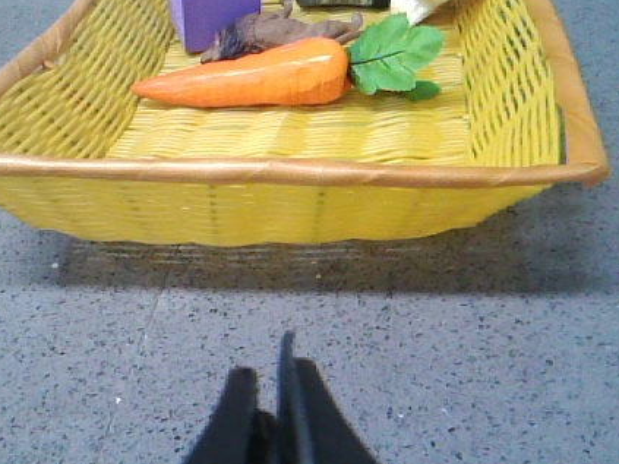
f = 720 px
Q1. Distance, the spot at pixel (x=75, y=372) to the spot at pixel (x=479, y=122)?
A) 0.257 meters
B) 0.159 meters
A1. A

Q2. Between the spot at pixel (x=107, y=18) and the spot at pixel (x=609, y=318), which is at greater depth?
A) the spot at pixel (x=107, y=18)
B) the spot at pixel (x=609, y=318)
A2. A

Q3. Give me the depth of the spot at pixel (x=318, y=451).
A) 0.086 meters
B) 0.133 meters
A3. A

Q4. Estimate the distance between the camera and the spot at pixel (x=372, y=171).
A) 0.196 meters
B) 0.281 meters
C) 0.403 meters
D) 0.137 meters
A4. B

